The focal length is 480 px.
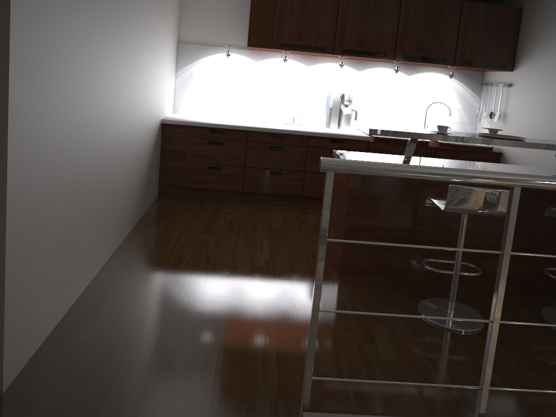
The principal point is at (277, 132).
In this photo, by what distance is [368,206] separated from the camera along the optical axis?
10.5ft

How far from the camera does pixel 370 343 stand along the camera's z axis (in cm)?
250

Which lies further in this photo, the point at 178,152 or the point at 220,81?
the point at 220,81

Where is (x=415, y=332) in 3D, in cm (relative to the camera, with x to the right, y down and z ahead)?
(76, 111, 265)

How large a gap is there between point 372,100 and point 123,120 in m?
3.03

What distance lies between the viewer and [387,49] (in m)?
4.75

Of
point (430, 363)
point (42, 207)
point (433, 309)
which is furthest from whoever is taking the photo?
point (433, 309)

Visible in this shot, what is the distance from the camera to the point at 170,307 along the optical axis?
106 inches

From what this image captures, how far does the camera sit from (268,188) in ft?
16.0

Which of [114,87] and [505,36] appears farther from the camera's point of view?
[505,36]

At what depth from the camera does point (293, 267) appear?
338 cm

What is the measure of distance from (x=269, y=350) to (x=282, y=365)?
0.43 feet

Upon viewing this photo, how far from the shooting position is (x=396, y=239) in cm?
323

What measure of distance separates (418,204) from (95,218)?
2083 mm

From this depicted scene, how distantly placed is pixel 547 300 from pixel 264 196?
2.64m

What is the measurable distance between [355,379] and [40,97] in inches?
73.9

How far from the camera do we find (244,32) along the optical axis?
530cm

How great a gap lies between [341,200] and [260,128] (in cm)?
161

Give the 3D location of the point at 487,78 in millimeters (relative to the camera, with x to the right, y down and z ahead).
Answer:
(2368, -609, 5364)

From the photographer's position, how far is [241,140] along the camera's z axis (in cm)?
480

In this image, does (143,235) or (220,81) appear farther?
(220,81)

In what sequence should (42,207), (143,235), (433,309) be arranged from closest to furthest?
(42,207) < (433,309) < (143,235)

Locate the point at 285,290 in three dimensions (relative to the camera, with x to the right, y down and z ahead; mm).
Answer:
(50, 1002, 3020)
